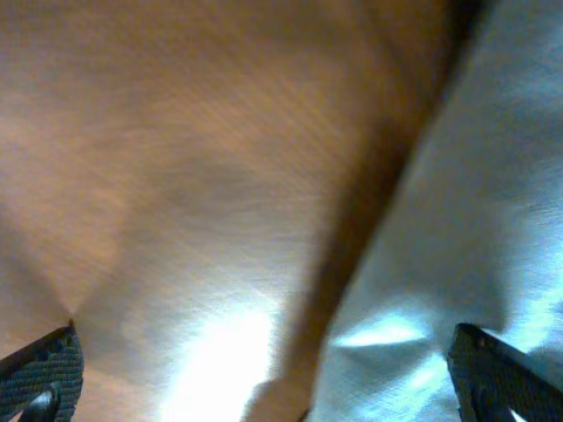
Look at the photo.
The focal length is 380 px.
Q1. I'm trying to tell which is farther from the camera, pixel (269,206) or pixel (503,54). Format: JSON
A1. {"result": "pixel (269,206)"}

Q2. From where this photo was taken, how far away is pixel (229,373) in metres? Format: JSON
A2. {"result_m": 0.115}

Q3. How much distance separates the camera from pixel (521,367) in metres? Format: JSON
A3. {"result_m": 0.072}

